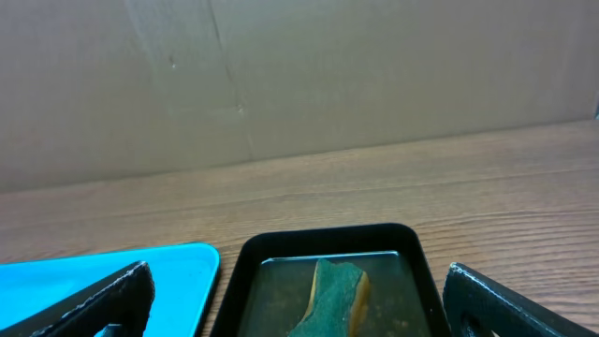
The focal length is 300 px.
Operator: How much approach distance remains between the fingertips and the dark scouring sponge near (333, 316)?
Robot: 11.7 centimeters
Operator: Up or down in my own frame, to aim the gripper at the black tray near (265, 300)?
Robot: Down
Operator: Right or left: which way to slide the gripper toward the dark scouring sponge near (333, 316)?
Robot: Right
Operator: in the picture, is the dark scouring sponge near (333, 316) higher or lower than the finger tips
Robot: Lower
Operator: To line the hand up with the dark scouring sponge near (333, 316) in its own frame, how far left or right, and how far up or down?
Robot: Right by 3.2 centimeters, down by 16.1 centimeters
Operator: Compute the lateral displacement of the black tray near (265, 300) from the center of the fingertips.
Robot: Left by 3.3 centimeters
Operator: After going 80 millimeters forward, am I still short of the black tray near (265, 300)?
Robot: Yes
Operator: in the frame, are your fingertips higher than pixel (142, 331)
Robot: Yes
